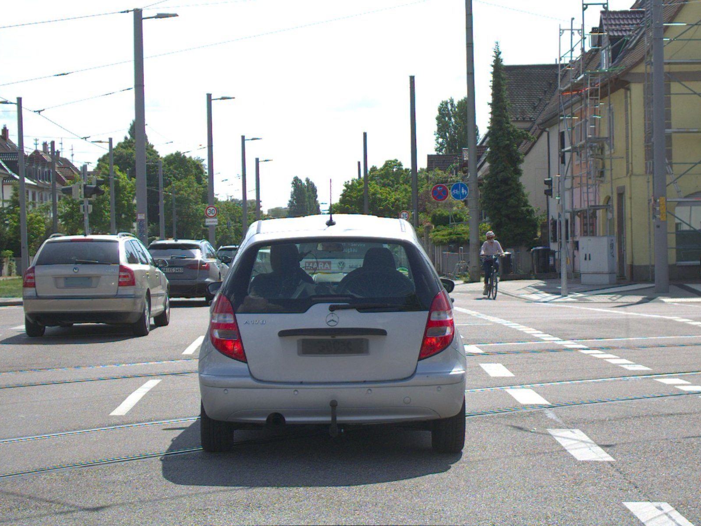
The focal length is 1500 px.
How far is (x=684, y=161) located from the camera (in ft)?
146

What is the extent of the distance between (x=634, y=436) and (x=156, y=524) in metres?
4.41

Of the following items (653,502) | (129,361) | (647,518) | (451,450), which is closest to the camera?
(647,518)

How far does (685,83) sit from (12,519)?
128 feet

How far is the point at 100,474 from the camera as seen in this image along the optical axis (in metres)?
9.37

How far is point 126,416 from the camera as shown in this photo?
1217cm

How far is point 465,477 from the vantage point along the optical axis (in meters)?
9.14

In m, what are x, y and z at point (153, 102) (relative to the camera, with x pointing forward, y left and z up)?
(47.20, 6.21, 5.02)

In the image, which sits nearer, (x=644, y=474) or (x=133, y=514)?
(x=133, y=514)

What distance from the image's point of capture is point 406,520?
25.9 ft

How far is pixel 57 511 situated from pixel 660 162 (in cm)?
3817

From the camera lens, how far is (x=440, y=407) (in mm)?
9037

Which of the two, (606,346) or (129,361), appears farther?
(606,346)

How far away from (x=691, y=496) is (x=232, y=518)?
2689mm

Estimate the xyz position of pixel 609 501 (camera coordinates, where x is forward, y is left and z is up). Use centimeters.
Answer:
(848, -146, -134)

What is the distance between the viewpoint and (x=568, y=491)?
870 centimetres

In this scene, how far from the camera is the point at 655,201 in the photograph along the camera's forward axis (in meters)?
44.5

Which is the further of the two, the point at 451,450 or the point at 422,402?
the point at 451,450

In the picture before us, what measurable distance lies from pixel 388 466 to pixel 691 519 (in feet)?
7.31

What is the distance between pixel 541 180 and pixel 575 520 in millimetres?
66393

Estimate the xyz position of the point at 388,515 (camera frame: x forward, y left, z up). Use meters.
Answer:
(7.97, -0.20, -1.33)

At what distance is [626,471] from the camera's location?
30.7ft

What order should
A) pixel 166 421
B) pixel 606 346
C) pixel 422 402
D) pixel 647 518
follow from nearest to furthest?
pixel 647 518
pixel 422 402
pixel 166 421
pixel 606 346
